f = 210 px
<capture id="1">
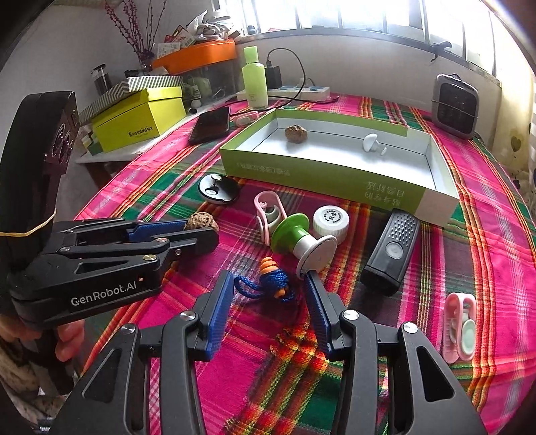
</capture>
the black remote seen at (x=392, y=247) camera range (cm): 11.6
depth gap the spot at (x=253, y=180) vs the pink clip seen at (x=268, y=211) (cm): 4.9
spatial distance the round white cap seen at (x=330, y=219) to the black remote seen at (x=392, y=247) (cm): 4.9
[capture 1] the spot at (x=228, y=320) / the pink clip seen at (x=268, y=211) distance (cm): 9.2
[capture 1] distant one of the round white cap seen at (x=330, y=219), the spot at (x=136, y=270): round white cap seen at (x=330, y=219)
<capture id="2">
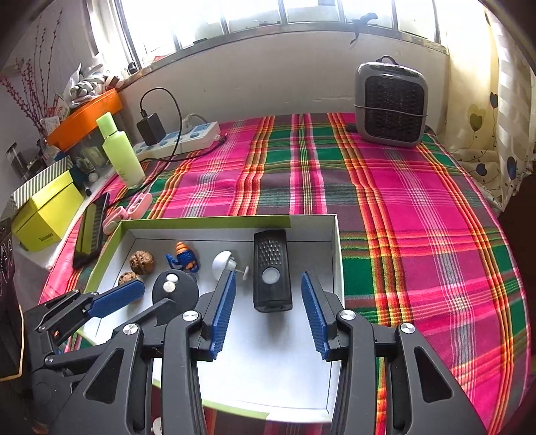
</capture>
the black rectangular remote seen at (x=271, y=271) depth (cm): 14.8
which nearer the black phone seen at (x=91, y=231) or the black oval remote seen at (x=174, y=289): black oval remote
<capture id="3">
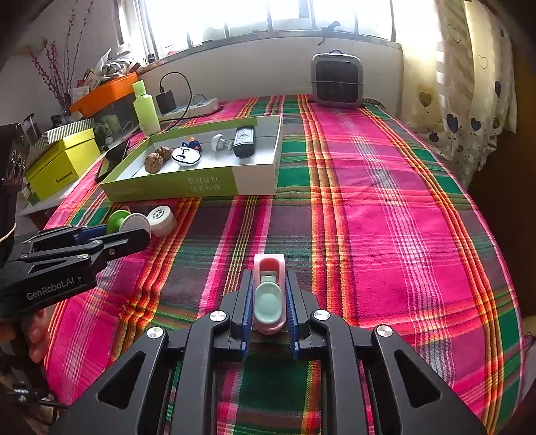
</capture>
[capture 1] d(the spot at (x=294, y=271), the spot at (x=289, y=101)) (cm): 45.8
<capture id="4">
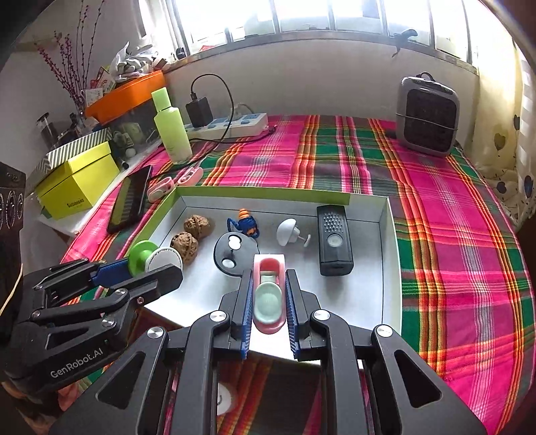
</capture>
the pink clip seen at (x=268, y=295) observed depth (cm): 10.4
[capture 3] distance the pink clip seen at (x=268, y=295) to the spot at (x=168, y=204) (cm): 17.0
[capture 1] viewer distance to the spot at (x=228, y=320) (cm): 12.2
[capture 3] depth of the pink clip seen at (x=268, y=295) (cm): 10.3
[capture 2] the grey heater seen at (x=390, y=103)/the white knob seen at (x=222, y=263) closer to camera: white knob
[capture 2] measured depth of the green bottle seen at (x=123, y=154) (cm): 28.2
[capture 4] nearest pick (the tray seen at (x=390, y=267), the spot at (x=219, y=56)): tray seen at (x=390, y=267)
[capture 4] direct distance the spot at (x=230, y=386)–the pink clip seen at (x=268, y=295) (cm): 8.9
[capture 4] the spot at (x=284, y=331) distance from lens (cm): 14.2
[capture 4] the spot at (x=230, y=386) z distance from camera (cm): 11.6
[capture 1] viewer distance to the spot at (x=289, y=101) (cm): 44.4
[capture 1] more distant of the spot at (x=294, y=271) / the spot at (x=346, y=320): spot at (x=294, y=271)
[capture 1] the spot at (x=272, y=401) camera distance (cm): 8.3
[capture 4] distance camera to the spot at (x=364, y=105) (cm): 43.1
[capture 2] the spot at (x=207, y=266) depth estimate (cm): 18.8
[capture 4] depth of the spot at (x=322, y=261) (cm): 15.3
